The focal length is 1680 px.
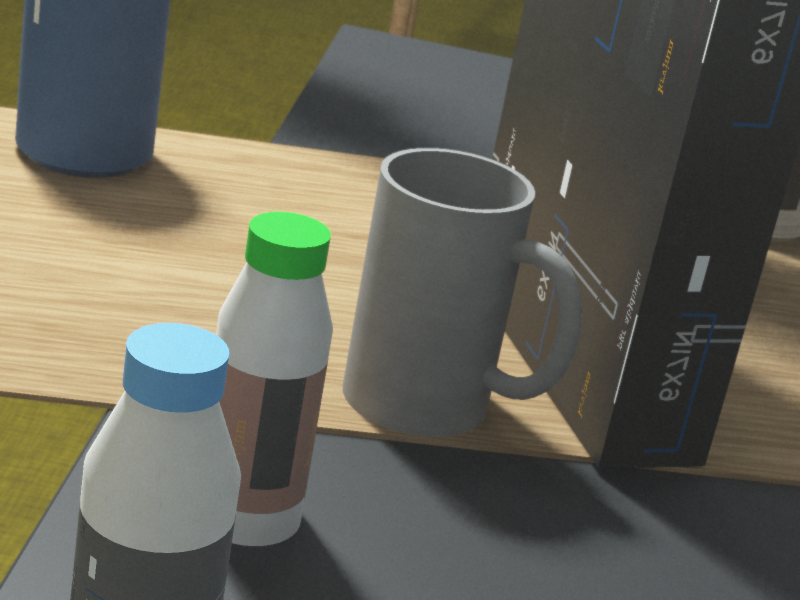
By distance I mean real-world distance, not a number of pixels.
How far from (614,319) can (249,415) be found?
0.600ft

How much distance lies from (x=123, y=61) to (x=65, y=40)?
0.032 metres

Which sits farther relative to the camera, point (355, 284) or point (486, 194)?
point (355, 284)

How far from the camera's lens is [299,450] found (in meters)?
0.635

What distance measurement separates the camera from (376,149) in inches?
40.94

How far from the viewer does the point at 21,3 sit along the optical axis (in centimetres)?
322.9

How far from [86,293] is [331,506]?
0.193 m

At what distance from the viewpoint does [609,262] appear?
72.8cm

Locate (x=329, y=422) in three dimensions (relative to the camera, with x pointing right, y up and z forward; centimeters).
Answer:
(-3.1, -5.4, 73.3)

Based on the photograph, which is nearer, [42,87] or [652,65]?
[652,65]

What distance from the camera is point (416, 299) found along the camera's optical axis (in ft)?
2.323

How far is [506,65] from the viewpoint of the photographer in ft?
4.046

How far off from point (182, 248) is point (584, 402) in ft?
0.776

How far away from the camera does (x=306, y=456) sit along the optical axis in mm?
642

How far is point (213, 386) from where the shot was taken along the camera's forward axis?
1.595 feet

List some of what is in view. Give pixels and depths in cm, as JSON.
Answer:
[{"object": "mug", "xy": [448, 294], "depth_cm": 70.5}]

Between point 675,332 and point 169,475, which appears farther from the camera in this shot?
point 675,332

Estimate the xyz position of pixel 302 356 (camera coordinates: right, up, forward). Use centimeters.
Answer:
(-3.6, -2.1, 61.3)
